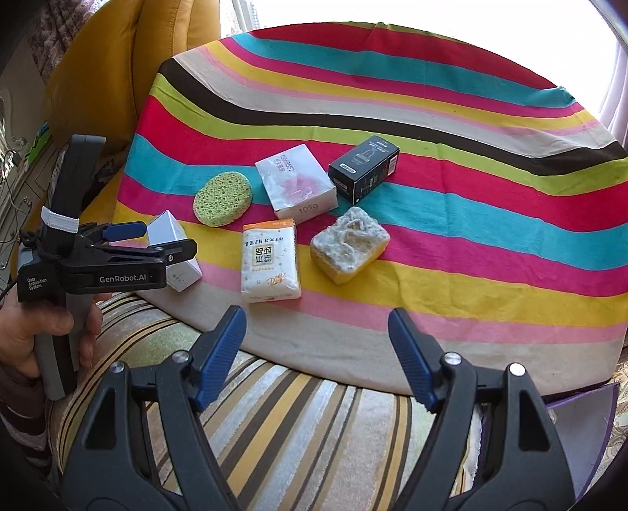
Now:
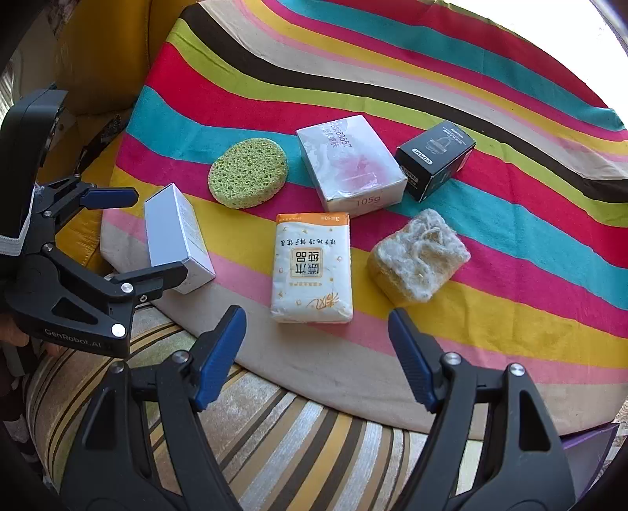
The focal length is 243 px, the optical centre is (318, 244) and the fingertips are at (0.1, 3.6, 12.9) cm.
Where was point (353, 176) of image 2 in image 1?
[294, 191]
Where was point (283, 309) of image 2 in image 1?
[248, 288]
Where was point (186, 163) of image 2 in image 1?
[175, 196]
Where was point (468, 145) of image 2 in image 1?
[390, 152]
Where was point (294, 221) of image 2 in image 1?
[254, 228]
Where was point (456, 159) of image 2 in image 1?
[379, 165]
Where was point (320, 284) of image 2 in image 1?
[272, 268]
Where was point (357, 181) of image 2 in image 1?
[297, 195]
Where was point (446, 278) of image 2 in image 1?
[370, 255]
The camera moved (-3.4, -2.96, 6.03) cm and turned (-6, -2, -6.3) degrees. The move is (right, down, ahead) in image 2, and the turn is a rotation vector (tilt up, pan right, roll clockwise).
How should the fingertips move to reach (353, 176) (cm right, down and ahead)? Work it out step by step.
In image 1: (294, 191)
Lens distortion: small
Without the rotation = (294, 191) rotated by (6, 2, 6.3) degrees = (309, 162)
Parallax in x = 309 - 353 = -44 px
Pixels from centre = 309 - 318 = -9 px
Depth = (focal length · move right - pixels from centre · move ahead) / parallax = (243 · (-3.4) - (-9) · 6.03) / (-44) = (-826.2 - (-54.27)) / (-44) = -771.93 / (-44) = 17.5 cm
Right of the camera ≈ 2.6 cm
Down from the camera ≈ -5.1 cm
Offset = (right, down, depth) - fingertips = (2.6, -5.1, 17.5) - (0.1, 3.6, 12.9) = (2.5, -8.7, 4.6) cm
Between the fingers? no
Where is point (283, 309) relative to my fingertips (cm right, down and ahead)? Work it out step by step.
In image 1: (248, 288)
Lens distortion: small
Without the rotation = (248, 288) rotated by (6, 2, 6.3) degrees = (255, 255)
Parallax in y = 255 - 309 = -54 px
Pixels from centre = 255 - 244 = 11 px
Depth = (focal length · move down - pixels from centre · move ahead) / parallax = (243 · (-2.96) - 11 · 6.03) / (-54) = (-719.28 - 66.33) / (-54) = -785.61 / (-54) = 14.5 cm
Right of the camera ≈ -2.1 cm
Down from the camera ≈ 4.1 cm
Offset = (right, down, depth) - fingertips = (-2.1, 4.1, 14.5) - (0.1, 3.6, 12.9) = (-2.2, 0.5, 1.6) cm
Between the fingers? maybe
